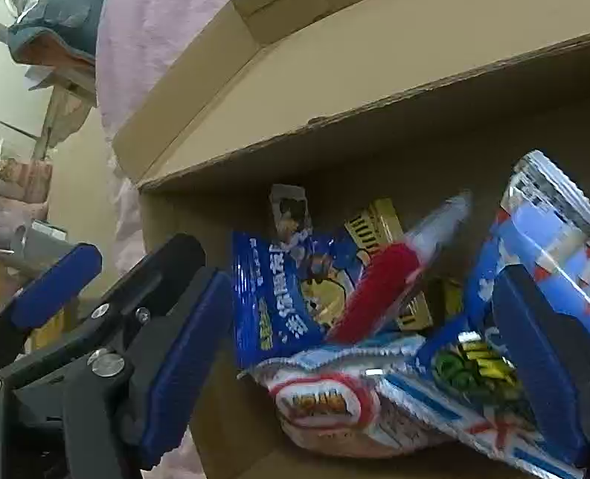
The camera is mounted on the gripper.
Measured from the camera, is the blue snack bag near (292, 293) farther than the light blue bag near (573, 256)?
yes
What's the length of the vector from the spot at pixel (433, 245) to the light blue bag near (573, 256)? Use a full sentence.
The spot at pixel (433, 245) and the light blue bag near (573, 256) sit about 8.5 centimetres from each other.
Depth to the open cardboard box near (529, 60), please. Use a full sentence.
Relative to the camera, the open cardboard box near (529, 60) sits at a depth of 11.8 centimetres.
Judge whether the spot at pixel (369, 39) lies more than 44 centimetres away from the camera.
no
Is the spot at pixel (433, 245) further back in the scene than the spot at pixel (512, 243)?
yes
